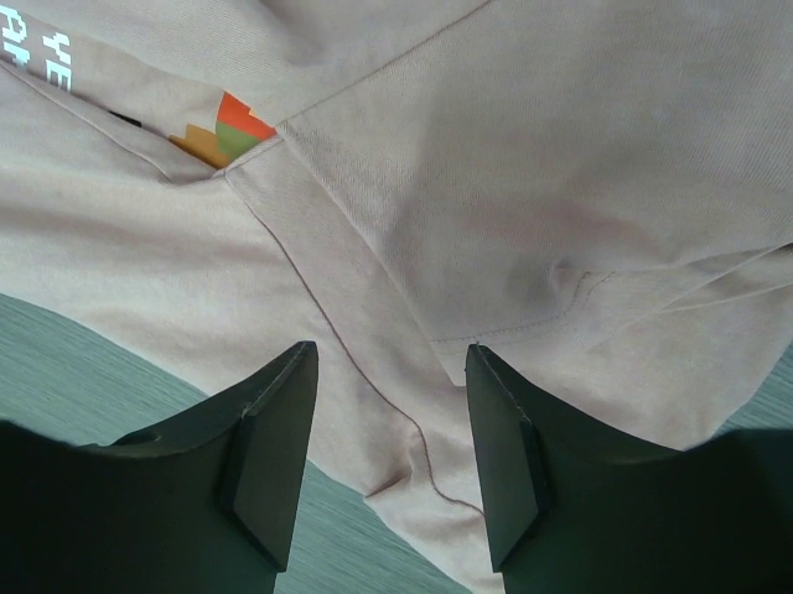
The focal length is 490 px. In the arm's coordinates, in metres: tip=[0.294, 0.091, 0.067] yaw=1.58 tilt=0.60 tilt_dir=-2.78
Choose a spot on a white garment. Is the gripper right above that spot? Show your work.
White garment: at (549, 182)
Where the gripper would land: (414, 312)
Gap right in the image: about 0.043 m
Gap up in the image: about 0.052 m
Image right, in the arm's axes = (cos(yaw), sin(yaw)) = (cos(1.58), sin(1.58)) = (-0.009, 1.000)
Image up, in the arm's axes = (-sin(yaw), cos(yaw)) = (-1.000, -0.009)
Move = gap right * image right + gap up * image up = 0.043 * (-0.009, 1.000) + 0.052 * (-1.000, -0.009) = (-0.052, 0.043) m
New position = tip + move = (0.294, 0.091) + (-0.052, 0.043) = (0.242, 0.134) m
Distance to move = sqrt((-0.052)^2 + 0.043^2) = 0.067 m
Lined up (within 0.02 m)? 0.067 >= 0.02, so no
